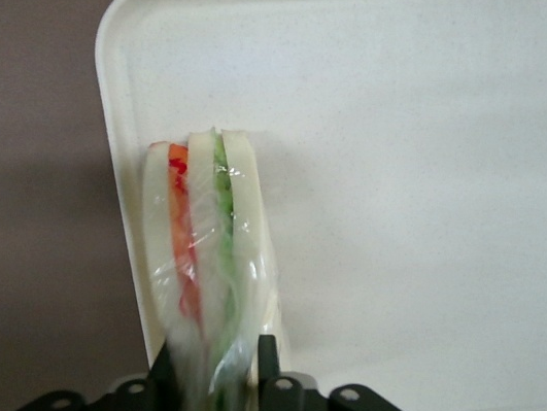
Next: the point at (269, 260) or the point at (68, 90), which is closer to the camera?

point at (269, 260)

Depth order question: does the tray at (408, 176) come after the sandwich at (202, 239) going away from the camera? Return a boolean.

True

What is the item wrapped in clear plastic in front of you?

A sandwich

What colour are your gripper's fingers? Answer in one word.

Black

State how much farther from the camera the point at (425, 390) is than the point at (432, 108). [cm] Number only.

3.5

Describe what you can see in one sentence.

My black gripper is at a plastic-wrapped sandwich with red and green fillings, over a white tray on a brown surface.

